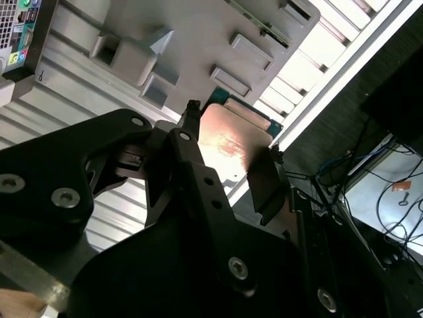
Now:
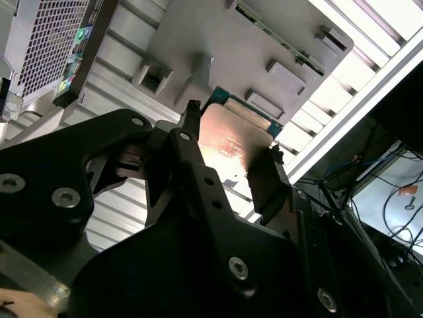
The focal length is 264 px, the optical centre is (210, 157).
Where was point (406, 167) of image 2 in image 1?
[399, 161]
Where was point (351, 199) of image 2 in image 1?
[344, 194]
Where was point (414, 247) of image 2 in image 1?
[408, 244]
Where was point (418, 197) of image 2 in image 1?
[411, 192]
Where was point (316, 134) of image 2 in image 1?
[287, 114]
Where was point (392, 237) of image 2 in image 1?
[387, 234]
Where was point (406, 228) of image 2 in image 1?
[400, 224]
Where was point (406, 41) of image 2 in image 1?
[376, 12]
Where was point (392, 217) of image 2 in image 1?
[386, 213]
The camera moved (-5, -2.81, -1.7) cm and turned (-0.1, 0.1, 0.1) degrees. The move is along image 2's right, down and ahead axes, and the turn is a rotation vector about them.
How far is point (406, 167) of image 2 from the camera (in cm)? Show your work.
Same point in image 1: (399, 161)
Lens distortion: small
Corrected for the turn = (399, 161) rotated by (0.1, -0.1, -0.1) degrees = (398, 160)
Shift in x = 398 - 406 = -8 px, too small to triangulate
Depth: about 125.6 cm
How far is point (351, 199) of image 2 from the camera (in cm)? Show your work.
Same point in image 1: (344, 194)
Lens distortion: small
Corrected for the turn = (344, 194) rotated by (0.1, -0.1, -0.1) degrees = (343, 193)
Shift in x = 343 - 351 = -8 px, too small to triangulate
Depth: about 136.3 cm
